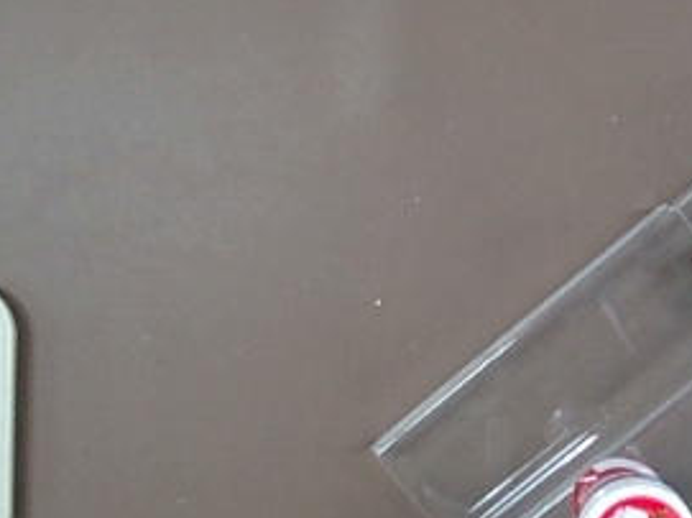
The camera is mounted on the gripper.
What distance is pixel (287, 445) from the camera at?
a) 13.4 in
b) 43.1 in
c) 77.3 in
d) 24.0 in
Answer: d)
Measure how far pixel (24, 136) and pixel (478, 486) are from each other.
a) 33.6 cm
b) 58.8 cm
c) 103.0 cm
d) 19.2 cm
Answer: a)
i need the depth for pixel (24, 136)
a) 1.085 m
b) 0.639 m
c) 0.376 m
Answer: b)
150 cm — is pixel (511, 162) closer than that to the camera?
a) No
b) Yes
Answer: b)
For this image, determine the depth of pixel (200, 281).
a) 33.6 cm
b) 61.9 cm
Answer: b)
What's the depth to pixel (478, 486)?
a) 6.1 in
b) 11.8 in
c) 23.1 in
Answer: c)
